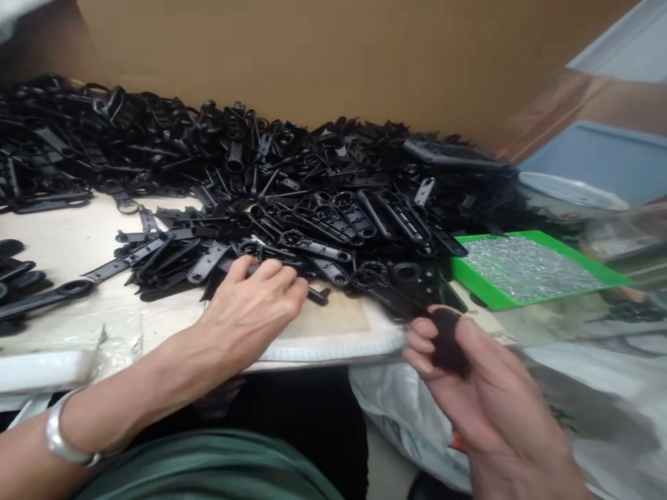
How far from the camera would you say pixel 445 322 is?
22.9 cm

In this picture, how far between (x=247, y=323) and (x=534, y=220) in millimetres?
634

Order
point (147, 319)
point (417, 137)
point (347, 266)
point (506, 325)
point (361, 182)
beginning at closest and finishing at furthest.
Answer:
1. point (147, 319)
2. point (347, 266)
3. point (506, 325)
4. point (361, 182)
5. point (417, 137)

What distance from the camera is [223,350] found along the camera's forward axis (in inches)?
5.23

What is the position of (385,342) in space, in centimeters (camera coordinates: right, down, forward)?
(5.2, 13.7, 26.7)

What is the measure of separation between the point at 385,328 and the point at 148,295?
0.276 m

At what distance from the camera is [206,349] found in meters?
0.129

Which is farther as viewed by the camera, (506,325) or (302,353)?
(506,325)

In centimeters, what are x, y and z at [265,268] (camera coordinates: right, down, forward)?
(-6.1, 2.2, 18.3)

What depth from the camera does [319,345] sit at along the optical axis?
9.24 inches

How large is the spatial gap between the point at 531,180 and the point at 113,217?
0.841 m

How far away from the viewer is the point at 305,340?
0.234 metres

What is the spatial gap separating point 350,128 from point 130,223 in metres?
0.552

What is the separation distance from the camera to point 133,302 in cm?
19.5

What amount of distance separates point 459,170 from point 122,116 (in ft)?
2.075

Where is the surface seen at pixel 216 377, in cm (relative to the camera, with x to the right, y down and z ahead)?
(-7.7, 11.3, 12.8)

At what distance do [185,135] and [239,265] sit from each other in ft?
1.109

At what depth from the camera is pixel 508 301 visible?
368 mm

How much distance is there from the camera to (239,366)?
0.458 ft

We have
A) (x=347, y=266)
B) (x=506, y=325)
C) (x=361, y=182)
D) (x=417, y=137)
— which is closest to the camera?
(x=347, y=266)

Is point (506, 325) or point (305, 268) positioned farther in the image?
point (506, 325)

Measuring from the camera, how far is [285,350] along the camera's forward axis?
217 millimetres

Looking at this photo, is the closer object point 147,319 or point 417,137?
point 147,319
